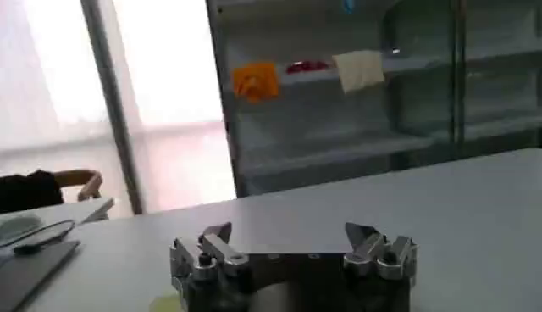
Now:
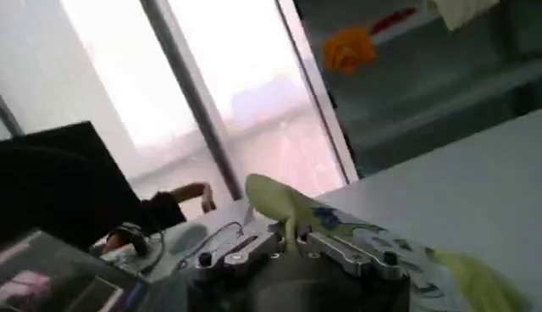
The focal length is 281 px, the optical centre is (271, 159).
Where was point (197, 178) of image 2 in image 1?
[92, 165]
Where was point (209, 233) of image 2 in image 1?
[42, 226]
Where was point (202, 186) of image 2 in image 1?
[91, 176]
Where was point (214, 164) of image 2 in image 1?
[117, 157]
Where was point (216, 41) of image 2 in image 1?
[147, 34]
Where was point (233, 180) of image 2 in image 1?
[132, 176]
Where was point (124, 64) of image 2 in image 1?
[34, 24]
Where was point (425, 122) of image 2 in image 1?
[309, 164]
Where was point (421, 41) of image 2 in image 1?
[331, 93]
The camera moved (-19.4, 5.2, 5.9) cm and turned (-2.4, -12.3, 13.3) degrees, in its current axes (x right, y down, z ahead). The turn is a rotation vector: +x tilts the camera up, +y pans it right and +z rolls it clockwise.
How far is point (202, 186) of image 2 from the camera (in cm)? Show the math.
Same point in image 1: (91, 176)
Lens distortion: small
Corrected for the turn = (91, 176) rotated by (2.4, 12.3, -13.3) degrees = (173, 193)
Parallax in x = 173 − 202 = -29 px
Pixels from centre = 173 − 271 = -98 px
Depth = (focal length × move right − pixels from centre × move ahead) / parallax = (281 × (-19.4) − (-98) × 5.9) / (-29) = (-5451.4 − (-578.2)) / (-29) = -4873.2 / (-29) = 168.0 cm
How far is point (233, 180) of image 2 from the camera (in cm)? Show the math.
Same point in image 1: (132, 176)
Lens distortion: small
Corrected for the turn = (132, 176) rotated by (2.4, 12.3, -13.3) degrees = (206, 186)
Parallax in x = 206 − 233 = -27 px
Pixels from centre = 206 − 271 = -65 px
Depth = (focal length × move right − pixels from centre × move ahead) / parallax = (281 × (-19.4) − (-65) × 5.9) / (-27) = (-5451.4 − (-383.5)) / (-27) = -5067.9 / (-27) = 187.7 cm
